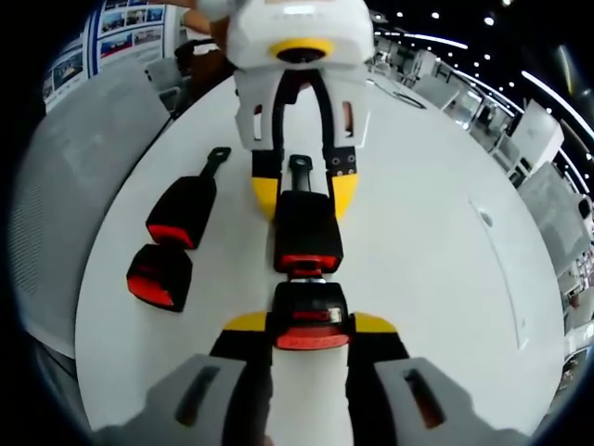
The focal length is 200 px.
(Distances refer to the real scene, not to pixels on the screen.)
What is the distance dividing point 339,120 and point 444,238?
195 millimetres

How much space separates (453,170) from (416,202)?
22.1 centimetres

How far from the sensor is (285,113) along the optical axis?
33.1 centimetres

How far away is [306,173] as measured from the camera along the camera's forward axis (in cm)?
22.0

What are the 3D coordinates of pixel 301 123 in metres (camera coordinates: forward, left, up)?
(0.313, 0.005, 0.183)

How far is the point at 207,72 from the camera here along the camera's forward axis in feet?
2.349

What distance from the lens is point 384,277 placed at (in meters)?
0.164

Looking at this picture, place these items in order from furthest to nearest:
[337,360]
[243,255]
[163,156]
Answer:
[163,156] → [243,255] → [337,360]

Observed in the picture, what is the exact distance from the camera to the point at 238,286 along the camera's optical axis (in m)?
0.142

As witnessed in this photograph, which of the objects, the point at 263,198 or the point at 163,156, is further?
the point at 163,156

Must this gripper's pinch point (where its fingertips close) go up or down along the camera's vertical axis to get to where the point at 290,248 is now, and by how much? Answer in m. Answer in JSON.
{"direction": "up", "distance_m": 0.047}

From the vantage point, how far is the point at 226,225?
0.172 meters

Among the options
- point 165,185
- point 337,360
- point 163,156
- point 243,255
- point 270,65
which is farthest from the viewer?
point 163,156

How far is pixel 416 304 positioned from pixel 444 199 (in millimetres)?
195

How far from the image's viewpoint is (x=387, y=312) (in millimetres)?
144

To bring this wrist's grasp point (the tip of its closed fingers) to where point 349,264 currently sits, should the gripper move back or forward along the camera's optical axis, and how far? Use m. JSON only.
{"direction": "forward", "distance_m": 0.042}

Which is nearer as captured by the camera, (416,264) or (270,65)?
(270,65)

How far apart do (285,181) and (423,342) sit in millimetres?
218

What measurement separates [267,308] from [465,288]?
0.220 metres

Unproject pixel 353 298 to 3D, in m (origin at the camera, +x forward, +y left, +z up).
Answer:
(0.149, -0.040, -0.058)

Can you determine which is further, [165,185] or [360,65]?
[165,185]

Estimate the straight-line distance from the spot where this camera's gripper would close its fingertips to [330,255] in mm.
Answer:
45

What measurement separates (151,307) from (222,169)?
0.170 metres

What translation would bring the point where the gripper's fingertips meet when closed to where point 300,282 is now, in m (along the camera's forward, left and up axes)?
(0.002, 0.007, 0.025)

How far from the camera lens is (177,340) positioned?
107 millimetres

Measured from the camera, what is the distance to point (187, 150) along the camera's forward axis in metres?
0.235

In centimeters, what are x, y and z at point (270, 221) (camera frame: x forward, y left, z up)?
(18.1, 3.1, 0.5)
